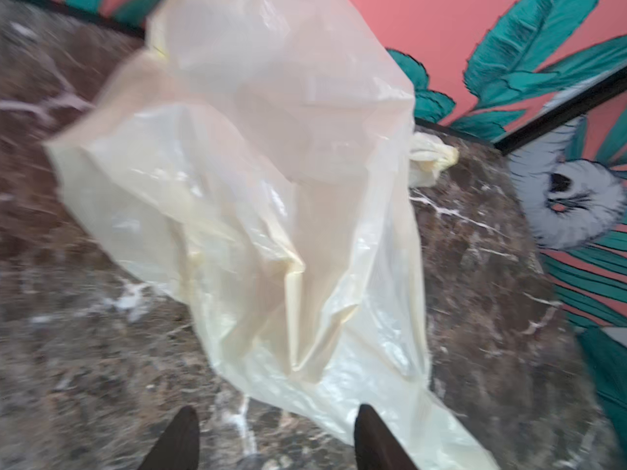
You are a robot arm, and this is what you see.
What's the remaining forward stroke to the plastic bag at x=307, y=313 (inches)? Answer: That'd be 3.8 inches.
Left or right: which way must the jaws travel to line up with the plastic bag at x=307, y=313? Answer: Right!
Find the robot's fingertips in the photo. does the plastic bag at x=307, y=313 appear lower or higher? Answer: In the photo, the plastic bag at x=307, y=313 appears higher than the robot's fingertips.
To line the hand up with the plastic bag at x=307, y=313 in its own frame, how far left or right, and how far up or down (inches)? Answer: It's 0.8 inches right and 1.7 inches down.
